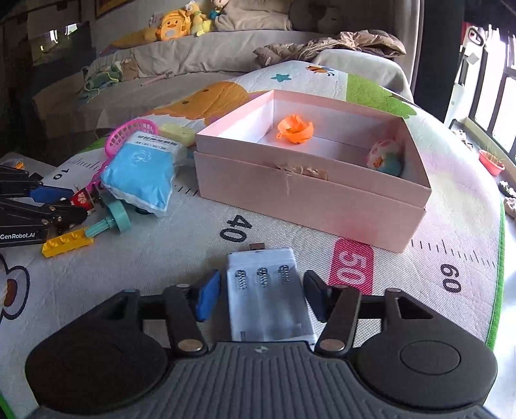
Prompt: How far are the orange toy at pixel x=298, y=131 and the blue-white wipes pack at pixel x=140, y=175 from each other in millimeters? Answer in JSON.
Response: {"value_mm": 218}

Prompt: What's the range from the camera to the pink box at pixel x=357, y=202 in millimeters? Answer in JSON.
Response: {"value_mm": 172}

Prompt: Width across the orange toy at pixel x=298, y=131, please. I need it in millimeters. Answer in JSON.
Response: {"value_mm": 49}

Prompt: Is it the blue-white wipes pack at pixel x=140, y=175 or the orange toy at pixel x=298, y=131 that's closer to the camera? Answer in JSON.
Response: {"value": "blue-white wipes pack"}

